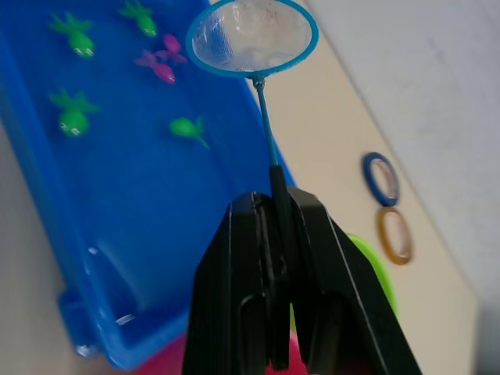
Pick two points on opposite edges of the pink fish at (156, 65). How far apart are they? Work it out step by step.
Physical span ~ 3.5 cm
Endpoints: (141, 56), (174, 76)
Span in pixels = sqrt((174 - 141)**2 + (76 - 56)**2) = 39 px
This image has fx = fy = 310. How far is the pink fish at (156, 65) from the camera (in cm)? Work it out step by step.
Distance = focal length * physical span / span in pixels = 310 * 3.5 / 39 = 27.8 cm
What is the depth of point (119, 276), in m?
0.219
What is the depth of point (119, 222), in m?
0.229
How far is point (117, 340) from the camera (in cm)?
15.7
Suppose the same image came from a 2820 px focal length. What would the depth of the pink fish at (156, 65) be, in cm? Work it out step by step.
Distance = focal length * physical span / span in pixels = 2820 * 3.5 / 39 = 253.1 cm
